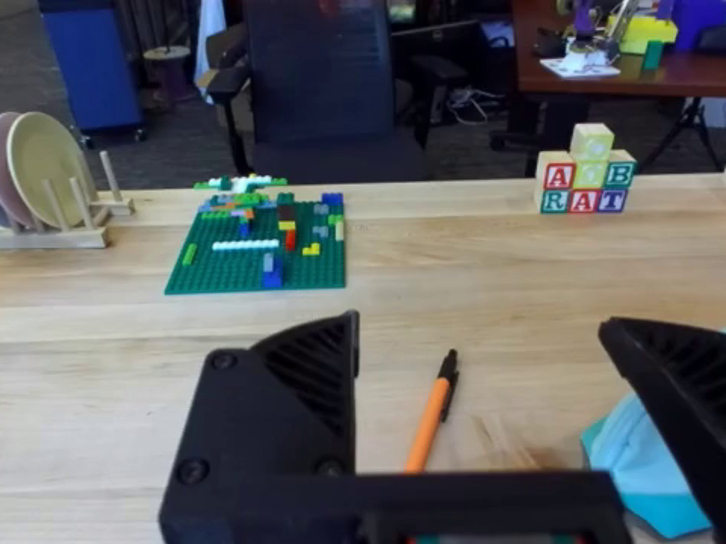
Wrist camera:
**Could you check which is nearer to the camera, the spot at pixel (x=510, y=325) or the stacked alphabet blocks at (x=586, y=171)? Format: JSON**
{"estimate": "spot at pixel (x=510, y=325)"}

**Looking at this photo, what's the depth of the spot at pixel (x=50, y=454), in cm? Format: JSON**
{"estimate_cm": 35.2}

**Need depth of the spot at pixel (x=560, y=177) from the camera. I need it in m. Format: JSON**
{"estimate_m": 0.571}

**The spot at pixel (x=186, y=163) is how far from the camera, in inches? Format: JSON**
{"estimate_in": 109.7}

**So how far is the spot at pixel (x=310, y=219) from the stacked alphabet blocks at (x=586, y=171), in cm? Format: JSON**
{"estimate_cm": 28.8}

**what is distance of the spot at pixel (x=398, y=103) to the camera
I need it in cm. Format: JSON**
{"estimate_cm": 224.9}

